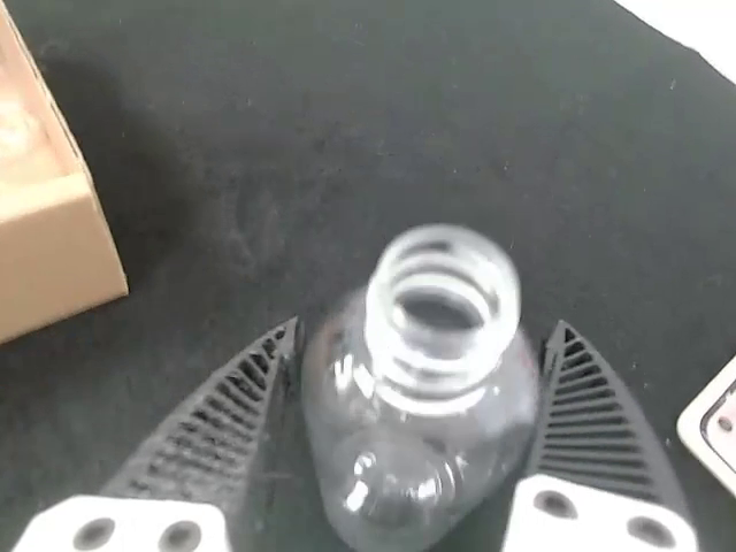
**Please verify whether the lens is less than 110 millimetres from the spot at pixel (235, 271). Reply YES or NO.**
NO.

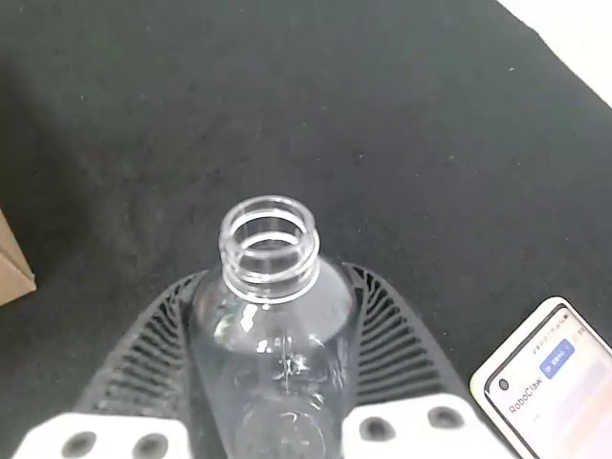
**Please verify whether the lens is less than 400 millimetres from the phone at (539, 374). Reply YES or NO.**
YES.

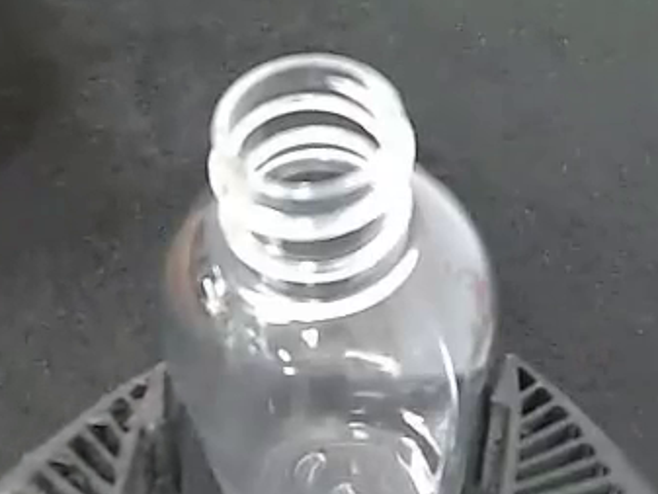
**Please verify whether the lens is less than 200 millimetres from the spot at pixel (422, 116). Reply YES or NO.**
NO.

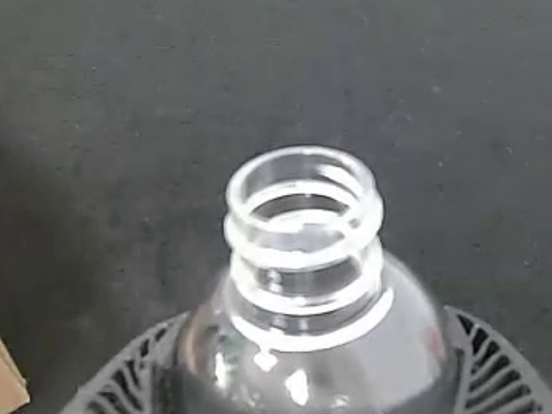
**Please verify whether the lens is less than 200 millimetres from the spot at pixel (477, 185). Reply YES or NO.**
NO.

